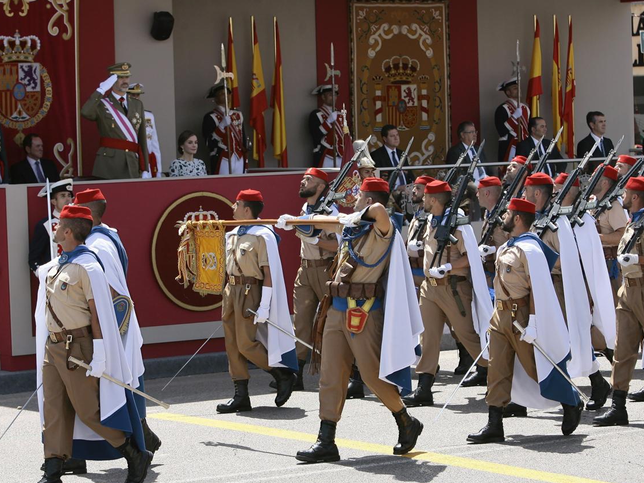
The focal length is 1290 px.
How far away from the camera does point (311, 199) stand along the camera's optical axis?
479 inches

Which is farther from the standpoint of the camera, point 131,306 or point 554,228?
point 554,228

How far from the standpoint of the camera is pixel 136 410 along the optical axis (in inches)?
326

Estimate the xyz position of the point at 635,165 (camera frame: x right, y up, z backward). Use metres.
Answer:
(3.30, 0.81, -13.54)

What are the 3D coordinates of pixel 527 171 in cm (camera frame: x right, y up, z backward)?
(231, 79, -1450)

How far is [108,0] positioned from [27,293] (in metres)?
4.28

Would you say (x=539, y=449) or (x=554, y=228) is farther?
(x=554, y=228)

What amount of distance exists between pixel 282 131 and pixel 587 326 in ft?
27.2

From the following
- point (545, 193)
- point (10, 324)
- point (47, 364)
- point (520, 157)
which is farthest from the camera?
point (520, 157)

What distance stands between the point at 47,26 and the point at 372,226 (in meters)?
7.26

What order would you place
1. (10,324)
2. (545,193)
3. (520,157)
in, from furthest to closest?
1. (520,157)
2. (10,324)
3. (545,193)

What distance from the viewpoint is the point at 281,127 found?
17.6m

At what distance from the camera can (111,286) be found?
8.44 metres

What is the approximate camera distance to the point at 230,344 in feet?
36.4

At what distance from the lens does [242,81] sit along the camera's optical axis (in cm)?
1767

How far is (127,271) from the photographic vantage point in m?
13.1

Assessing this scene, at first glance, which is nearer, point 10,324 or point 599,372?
point 599,372

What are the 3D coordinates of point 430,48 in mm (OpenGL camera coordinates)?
(1608, 2874, -19165)

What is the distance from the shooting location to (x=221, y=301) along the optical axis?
1349 cm

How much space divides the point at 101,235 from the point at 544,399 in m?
3.43

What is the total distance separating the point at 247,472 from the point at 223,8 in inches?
401

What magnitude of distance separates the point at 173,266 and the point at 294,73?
5727mm

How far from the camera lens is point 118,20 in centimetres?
1517
